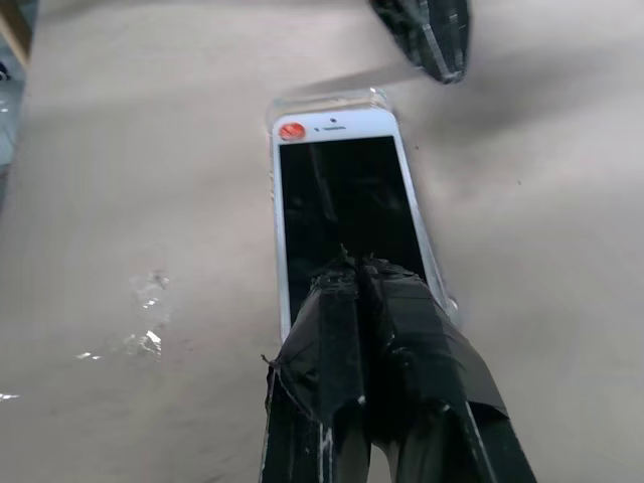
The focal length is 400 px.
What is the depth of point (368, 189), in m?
0.167
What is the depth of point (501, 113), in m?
0.188
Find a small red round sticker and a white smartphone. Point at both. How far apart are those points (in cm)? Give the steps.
Small red round sticker: at (294, 130), depth ≈ 18.3 cm
White smartphone: at (343, 188), depth ≈ 16.8 cm
Difference in the image plane ≈ 3.6 cm
Depth difference = 18.3 - 16.8 = 1.5 cm
Total distance = sqrt(difference in the image plane^2 + depth difference^2) = sqrt(3.6^2 + 1.5^2) = 3.9 cm
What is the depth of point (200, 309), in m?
0.151
